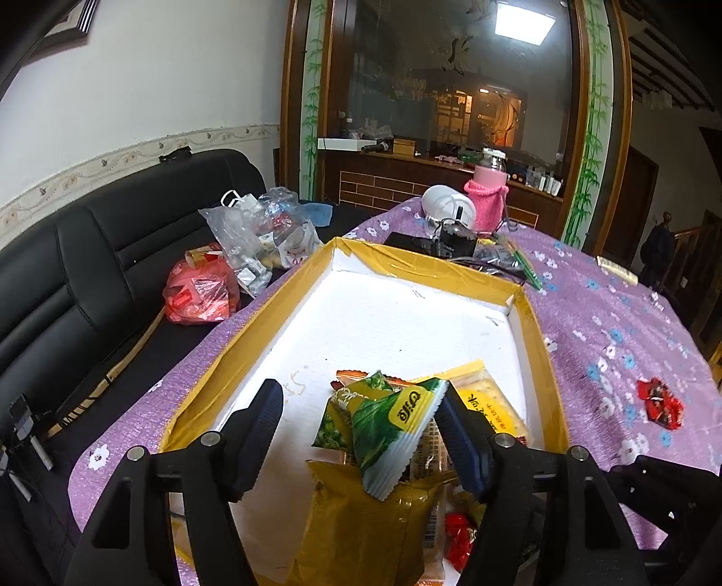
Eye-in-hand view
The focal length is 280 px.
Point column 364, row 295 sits 0.297 m from the camera.
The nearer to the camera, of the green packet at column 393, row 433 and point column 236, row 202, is the green packet at column 393, row 433.
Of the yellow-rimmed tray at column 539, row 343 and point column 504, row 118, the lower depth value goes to the yellow-rimmed tray at column 539, row 343.
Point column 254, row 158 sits 1.409 m from the camera.
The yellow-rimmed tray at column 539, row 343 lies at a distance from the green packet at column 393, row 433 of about 0.199 m.
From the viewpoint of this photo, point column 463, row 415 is 0.086 m away.
